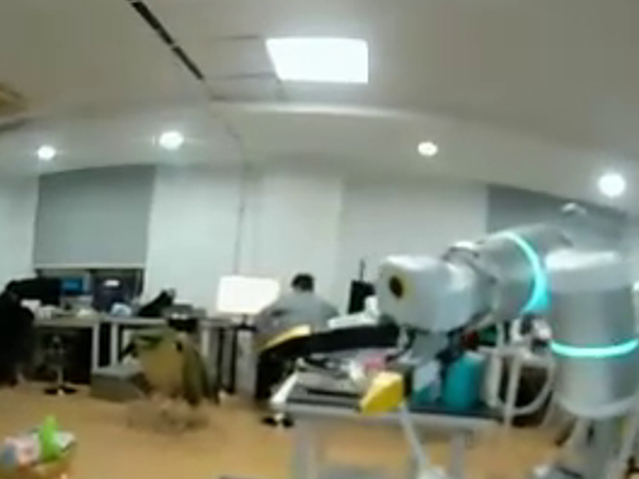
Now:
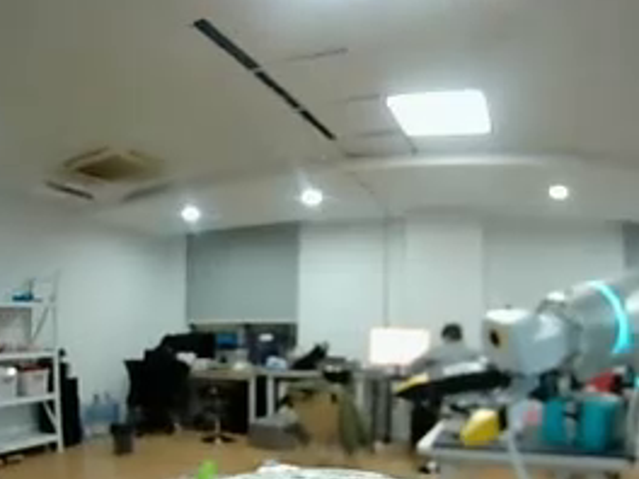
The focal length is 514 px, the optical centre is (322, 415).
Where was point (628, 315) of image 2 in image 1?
[546, 273]
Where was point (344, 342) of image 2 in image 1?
[191, 289]
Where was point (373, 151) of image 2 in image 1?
[241, 94]
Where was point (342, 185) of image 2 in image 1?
[205, 127]
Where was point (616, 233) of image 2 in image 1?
[480, 194]
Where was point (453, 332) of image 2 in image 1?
[304, 282]
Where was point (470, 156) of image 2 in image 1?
[341, 105]
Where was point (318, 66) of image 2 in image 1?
[202, 1]
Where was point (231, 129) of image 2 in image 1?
[97, 63]
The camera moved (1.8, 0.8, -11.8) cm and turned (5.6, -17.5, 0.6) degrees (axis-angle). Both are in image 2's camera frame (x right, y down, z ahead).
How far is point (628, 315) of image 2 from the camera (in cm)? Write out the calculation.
Same point in image 1: (546, 273)
Lens distortion: too large to triangulate
Estimated depth ~ 54.3 cm
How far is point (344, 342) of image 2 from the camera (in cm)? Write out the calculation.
Same point in image 1: (191, 289)
Lens distortion: too large to triangulate
Estimated depth ~ 524.3 cm
